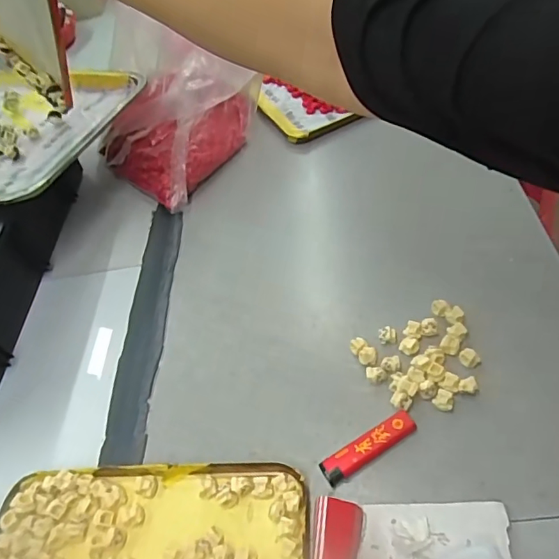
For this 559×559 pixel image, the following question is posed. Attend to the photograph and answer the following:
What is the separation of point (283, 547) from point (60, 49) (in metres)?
0.499

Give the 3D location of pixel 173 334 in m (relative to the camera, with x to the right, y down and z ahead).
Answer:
(-0.105, 0.056, 0.476)

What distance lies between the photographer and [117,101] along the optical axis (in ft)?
2.067

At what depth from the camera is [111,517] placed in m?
0.356

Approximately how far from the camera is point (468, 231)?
1.538 feet

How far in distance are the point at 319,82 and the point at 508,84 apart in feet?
0.355

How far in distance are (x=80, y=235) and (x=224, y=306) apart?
0.902 ft

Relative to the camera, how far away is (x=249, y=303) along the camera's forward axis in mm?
483

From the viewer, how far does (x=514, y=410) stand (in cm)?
35.2

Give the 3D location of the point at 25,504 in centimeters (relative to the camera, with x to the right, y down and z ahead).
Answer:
(-19.4, 17.3, 36.3)

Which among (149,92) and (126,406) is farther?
(149,92)

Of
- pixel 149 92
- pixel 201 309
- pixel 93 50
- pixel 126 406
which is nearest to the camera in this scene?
pixel 126 406

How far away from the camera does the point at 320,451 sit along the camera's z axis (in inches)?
14.30

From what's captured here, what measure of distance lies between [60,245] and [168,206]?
6.32 inches

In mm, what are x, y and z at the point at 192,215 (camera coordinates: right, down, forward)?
(-104, -77, 587)

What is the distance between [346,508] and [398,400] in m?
0.091

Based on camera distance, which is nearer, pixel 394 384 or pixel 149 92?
pixel 394 384

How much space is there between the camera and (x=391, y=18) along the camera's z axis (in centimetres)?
24.0

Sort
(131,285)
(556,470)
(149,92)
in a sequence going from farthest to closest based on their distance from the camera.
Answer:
(149,92) > (131,285) > (556,470)

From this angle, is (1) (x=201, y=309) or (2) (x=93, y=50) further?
(2) (x=93, y=50)

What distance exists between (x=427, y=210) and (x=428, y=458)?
0.248m

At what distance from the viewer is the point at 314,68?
0.930 feet

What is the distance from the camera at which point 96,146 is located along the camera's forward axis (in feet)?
2.279
